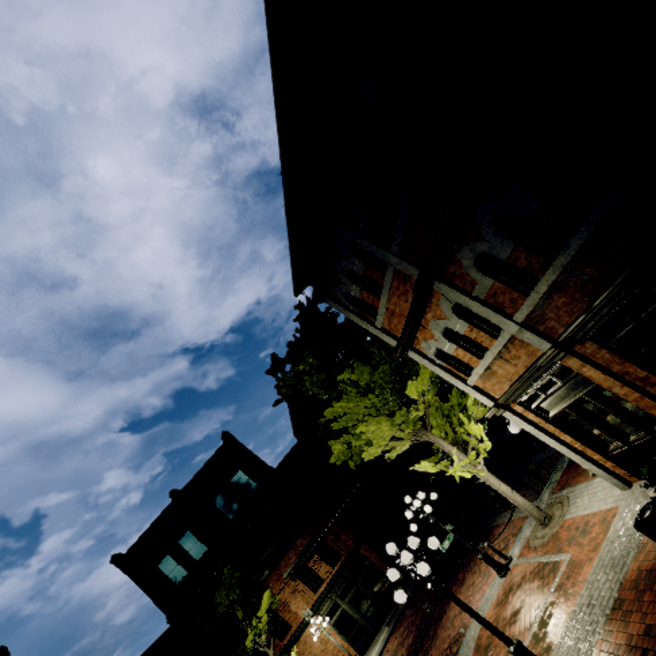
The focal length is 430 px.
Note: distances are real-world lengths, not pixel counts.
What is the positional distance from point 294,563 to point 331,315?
1822cm

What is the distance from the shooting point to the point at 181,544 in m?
26.4

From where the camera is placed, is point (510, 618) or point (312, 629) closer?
point (510, 618)

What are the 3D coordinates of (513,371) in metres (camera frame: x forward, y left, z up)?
(9.77, -4.13, -1.04)

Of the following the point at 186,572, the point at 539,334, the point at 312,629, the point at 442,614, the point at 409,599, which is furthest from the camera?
the point at 186,572

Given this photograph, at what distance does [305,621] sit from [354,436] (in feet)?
54.6

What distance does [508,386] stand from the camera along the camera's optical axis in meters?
10.3

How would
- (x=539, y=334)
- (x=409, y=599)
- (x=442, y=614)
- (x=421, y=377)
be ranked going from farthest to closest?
(x=409, y=599) > (x=442, y=614) > (x=421, y=377) > (x=539, y=334)

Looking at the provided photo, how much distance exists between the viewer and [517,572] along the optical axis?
12.3 m

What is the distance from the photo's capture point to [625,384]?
786 centimetres

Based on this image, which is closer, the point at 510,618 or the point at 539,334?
the point at 539,334

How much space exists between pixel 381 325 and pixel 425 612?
15.0m

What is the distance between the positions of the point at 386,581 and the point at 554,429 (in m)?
20.2

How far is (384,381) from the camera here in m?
13.7

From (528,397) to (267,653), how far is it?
2048cm

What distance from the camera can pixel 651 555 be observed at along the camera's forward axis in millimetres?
7655

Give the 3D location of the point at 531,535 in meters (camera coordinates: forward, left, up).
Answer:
(13.21, -6.33, -6.53)

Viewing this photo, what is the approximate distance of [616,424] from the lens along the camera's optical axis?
9313 millimetres

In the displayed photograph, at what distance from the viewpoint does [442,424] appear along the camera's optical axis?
14.7 meters

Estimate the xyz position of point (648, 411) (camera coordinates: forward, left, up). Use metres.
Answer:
(7.90, -5.75, -1.54)

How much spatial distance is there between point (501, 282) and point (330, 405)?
31.0 feet

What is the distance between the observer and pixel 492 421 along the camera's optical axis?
1243 inches

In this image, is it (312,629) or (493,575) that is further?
(312,629)
